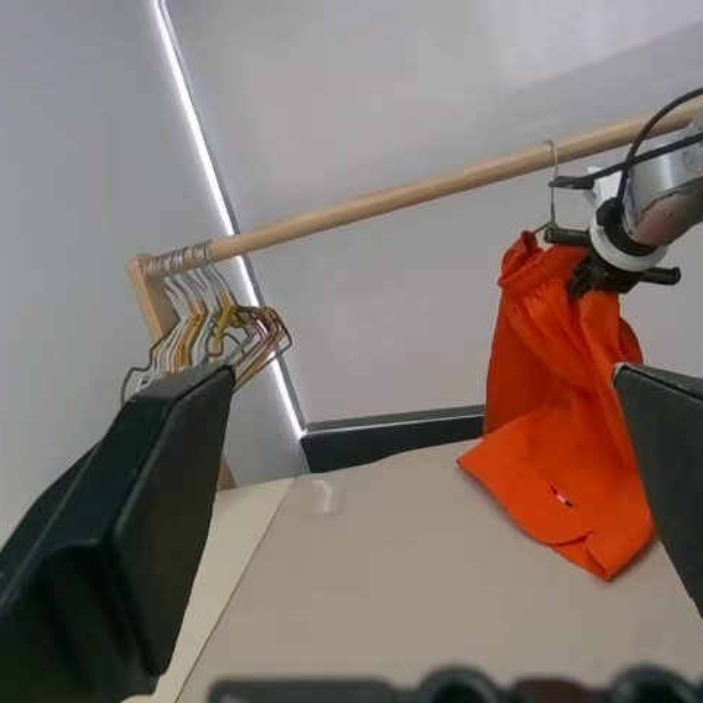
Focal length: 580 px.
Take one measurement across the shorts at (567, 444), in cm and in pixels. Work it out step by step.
Real span: about 22.6 cm
Edge pixels: (546, 543), (601, 290)
Span in the image = sqrt((601 - 546)^2 + (543 - 290)^2) = 259 px
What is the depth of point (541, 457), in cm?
59.4
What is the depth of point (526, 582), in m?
0.45
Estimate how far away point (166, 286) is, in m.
0.76
